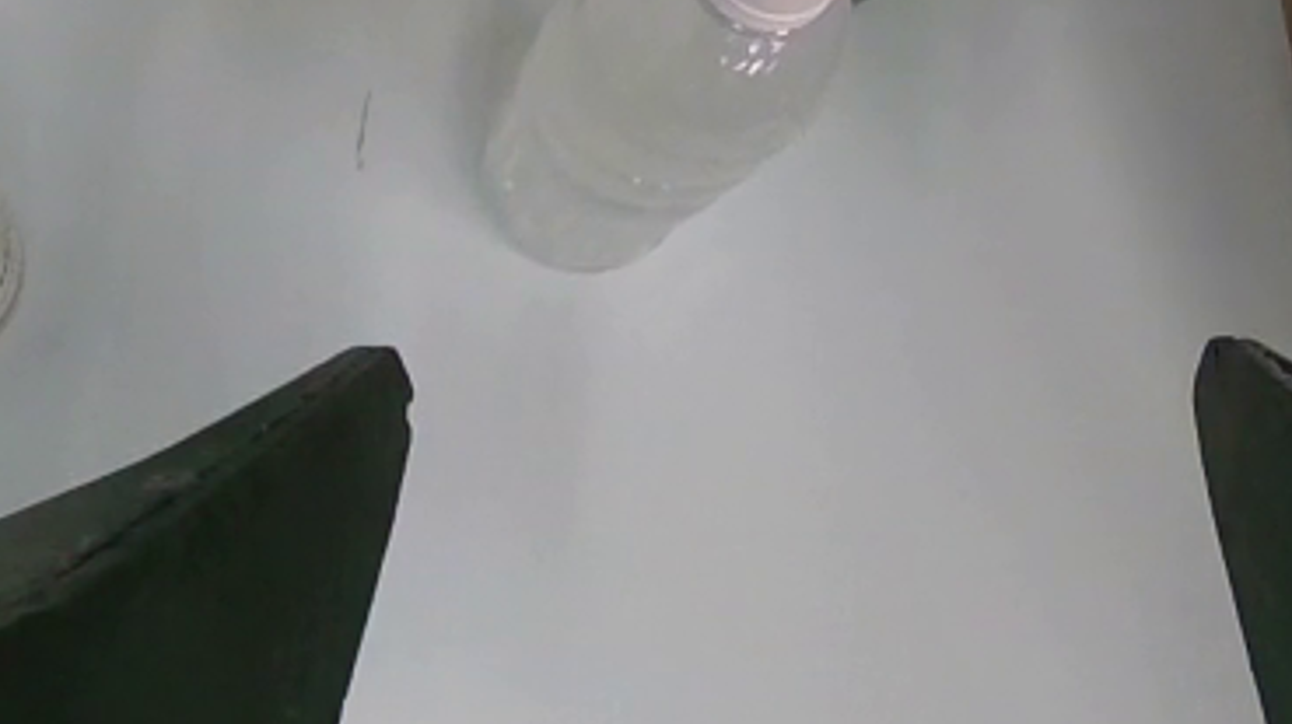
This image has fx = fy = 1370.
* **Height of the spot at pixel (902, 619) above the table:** 0 mm
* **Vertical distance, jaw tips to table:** 285 mm
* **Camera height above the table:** 425 mm
